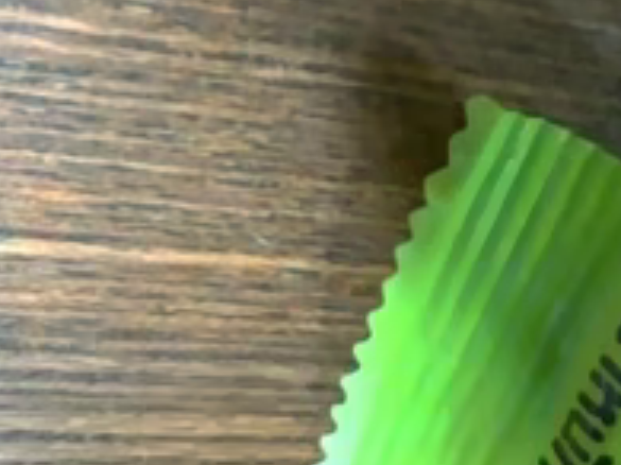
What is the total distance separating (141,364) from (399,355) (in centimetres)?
1.9

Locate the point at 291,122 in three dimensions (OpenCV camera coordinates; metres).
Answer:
(-0.001, -0.007, 0.074)

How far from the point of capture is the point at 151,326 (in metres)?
0.078

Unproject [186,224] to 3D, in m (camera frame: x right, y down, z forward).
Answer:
(-0.008, 0.000, 0.076)

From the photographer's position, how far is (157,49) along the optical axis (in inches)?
2.82

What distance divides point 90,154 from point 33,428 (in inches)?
0.84

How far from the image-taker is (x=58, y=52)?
0.233 feet

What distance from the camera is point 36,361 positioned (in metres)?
0.079

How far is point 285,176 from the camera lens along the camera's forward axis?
7.6cm

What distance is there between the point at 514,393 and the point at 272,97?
27 mm

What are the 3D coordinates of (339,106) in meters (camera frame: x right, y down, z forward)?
(0.002, -0.009, 0.074)

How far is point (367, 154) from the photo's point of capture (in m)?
0.075

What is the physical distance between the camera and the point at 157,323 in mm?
78

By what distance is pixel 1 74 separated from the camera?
0.071 metres

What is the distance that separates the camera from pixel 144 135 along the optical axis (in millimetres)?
73
